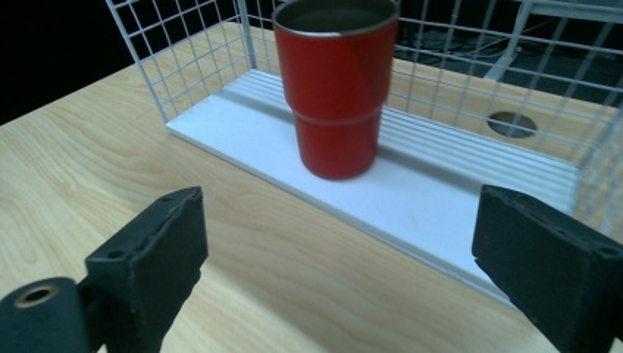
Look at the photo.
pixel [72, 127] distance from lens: 0.407 m
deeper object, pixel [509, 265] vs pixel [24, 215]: pixel [24, 215]
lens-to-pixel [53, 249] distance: 0.275 m
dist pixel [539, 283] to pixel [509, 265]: 0.009 m
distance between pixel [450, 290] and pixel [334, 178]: 0.126 m
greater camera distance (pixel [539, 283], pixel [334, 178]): pixel [334, 178]
